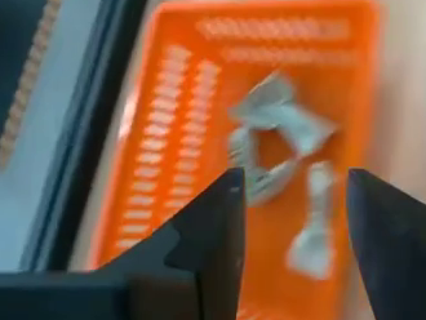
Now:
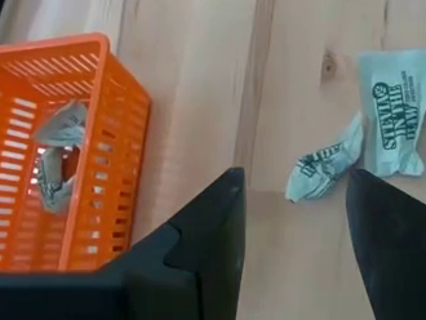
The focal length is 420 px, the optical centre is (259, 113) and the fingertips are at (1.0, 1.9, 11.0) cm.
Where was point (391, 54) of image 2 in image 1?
out of view
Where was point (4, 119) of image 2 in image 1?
[191, 87]
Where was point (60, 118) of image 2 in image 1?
[261, 91]
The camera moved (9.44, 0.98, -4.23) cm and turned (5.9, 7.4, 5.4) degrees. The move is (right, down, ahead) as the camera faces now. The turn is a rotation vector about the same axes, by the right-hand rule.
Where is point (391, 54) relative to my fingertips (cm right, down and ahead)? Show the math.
Same point in image 1: out of view, so can't triangulate
Depth by eye ~ 20.4 cm
Right of the camera = (x - centre x) * depth / focal length = (391 - 259) * 20.4 / 420 = 6.4 cm
Down from the camera = (y - centre y) * depth / focal length = (54 - 113) * 20.4 / 420 = -2.9 cm
From the fingertips = (right, down, depth) - fingertips = (6.4, -2.9, 20.4) - (1.0, 1.9, 11.0) = (5.4, -4.8, 9.4) cm
Between the fingers? no
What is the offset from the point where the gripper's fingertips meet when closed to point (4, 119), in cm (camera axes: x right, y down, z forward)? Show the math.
Same point in image 1: (191, 87)
Lens distortion: small
Without the rotation = (191, 87) rotated by (-5.9, -7.4, -5.4) degrees = (134, 139)
Shift in x = 134 - 4 = 130 px
Pixels from centre = 134 - 259 = -125 px
Depth = (focal length * move right - pixels from centre * move ahead) / shift = (420 * 9.44 - (-125) * (-4.23)) / 130 = (3964.8 - 528.75) / 130 = 3436.05 / 130 = 26.4 cm
Right of the camera ~ -16.2 cm
Down from the camera ~ 0.4 cm
From the fingertips = (right, down, depth) - fingertips = (-16.2, 0.4, 26.4) - (1.0, 1.9, 11.0) = (-17.2, -1.5, 15.4) cm
Between the fingers? no
